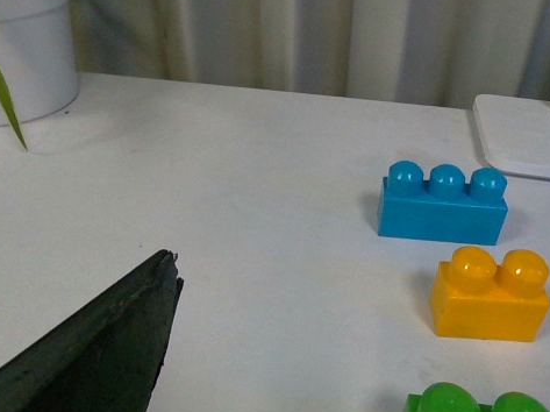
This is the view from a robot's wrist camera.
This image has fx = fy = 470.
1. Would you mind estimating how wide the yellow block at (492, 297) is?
Looks like 7.2 cm.
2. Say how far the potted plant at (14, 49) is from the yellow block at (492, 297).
Looks like 49.0 cm.
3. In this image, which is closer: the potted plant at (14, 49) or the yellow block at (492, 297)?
Should be the yellow block.
